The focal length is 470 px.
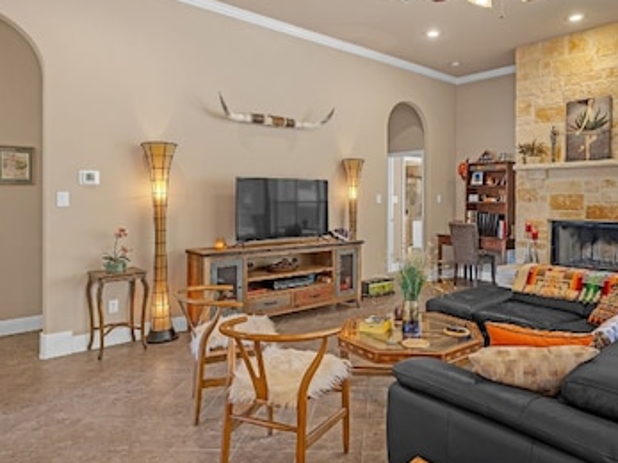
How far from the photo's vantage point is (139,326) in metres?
4.61

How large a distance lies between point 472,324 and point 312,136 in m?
3.28

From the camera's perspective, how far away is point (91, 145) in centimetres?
433

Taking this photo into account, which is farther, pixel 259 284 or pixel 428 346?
pixel 259 284

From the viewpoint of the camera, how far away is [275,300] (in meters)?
5.04

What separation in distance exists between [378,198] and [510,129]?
237 cm

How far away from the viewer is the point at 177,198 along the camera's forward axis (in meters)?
4.86

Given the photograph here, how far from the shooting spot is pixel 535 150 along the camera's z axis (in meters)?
5.51

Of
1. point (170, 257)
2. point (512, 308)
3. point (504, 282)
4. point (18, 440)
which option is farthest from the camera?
point (504, 282)

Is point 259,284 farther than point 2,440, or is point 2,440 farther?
point 259,284

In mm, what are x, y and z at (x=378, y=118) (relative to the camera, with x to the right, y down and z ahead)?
(988, -1588, 6289)

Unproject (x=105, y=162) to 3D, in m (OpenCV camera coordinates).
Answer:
(-1.74, -0.63, 4.42)

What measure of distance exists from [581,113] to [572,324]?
313 cm

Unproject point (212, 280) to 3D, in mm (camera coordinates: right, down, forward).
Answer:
(-842, 425, 4574)

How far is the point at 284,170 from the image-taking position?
5.51 meters

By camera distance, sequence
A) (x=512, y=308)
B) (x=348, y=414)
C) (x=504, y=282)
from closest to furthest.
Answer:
(x=348, y=414)
(x=512, y=308)
(x=504, y=282)

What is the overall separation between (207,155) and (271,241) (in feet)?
3.64

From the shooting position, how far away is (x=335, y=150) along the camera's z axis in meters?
5.90

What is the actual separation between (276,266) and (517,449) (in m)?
3.84

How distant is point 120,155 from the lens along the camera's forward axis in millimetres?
4489

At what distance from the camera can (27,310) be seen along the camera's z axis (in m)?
5.27

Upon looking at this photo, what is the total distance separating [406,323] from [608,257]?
350 centimetres
